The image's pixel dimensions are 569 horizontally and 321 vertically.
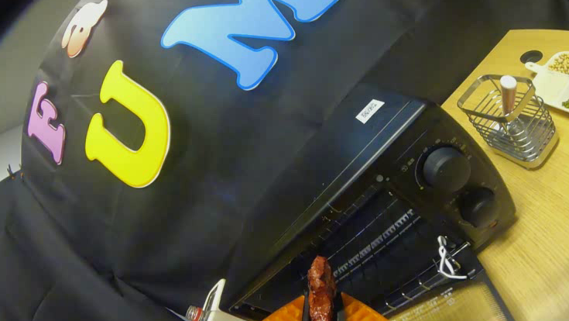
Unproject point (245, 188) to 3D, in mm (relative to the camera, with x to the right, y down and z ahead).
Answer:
(-94, 74, 581)

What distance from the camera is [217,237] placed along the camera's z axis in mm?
641

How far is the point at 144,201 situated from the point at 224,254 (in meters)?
0.288

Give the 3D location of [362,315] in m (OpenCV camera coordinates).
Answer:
(0.036, 0.084, 0.094)

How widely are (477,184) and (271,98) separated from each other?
422 millimetres

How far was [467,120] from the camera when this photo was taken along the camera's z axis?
339 mm

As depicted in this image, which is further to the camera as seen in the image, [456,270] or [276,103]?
[276,103]

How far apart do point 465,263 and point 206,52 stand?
23.07 inches

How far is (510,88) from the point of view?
0.122m

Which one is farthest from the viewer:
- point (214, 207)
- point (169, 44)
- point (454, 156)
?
point (214, 207)

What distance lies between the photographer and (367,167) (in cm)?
15.8

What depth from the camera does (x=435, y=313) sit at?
6.53 inches

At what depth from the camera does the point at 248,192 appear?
1.918ft

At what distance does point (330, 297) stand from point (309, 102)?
44.3cm

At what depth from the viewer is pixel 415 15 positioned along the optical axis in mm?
377

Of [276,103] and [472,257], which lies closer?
[472,257]

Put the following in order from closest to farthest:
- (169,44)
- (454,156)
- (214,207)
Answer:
(454,156), (169,44), (214,207)

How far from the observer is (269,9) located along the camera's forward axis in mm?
427

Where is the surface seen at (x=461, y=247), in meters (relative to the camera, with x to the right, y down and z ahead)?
(0.172, 0.092, 0.184)

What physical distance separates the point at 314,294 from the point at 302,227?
8.2 cm

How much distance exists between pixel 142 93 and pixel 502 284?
28.23 inches

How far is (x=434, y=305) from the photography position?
6.87 inches

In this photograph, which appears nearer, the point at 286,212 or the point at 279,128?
the point at 286,212
